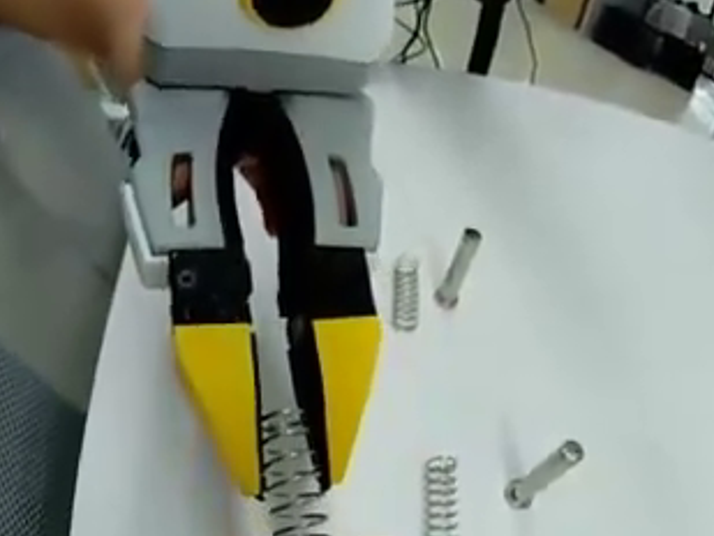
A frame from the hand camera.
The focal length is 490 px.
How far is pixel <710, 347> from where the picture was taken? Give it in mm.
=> 337 millimeters.
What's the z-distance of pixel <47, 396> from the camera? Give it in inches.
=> 8.8 inches.
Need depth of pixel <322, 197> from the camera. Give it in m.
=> 0.153 meters.
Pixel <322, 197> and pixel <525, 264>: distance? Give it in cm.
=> 25.0 centimeters.
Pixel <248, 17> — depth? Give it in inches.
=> 4.8 inches.
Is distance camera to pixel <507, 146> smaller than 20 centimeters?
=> No.
